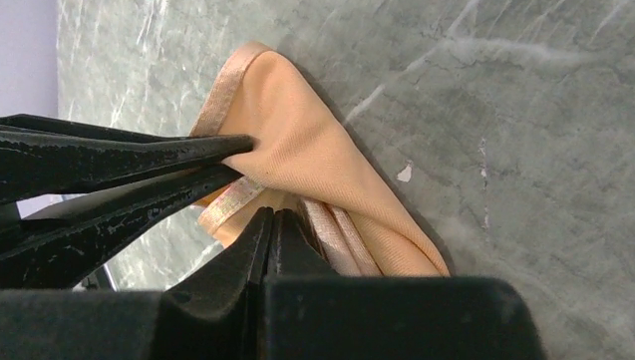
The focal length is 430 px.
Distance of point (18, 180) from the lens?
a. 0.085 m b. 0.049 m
a. 0.085 m

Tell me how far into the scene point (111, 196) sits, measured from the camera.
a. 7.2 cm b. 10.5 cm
b. 10.5 cm

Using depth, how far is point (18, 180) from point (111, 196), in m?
0.022 m

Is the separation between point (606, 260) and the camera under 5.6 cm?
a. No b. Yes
a. No

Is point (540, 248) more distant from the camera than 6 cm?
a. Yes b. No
a. Yes

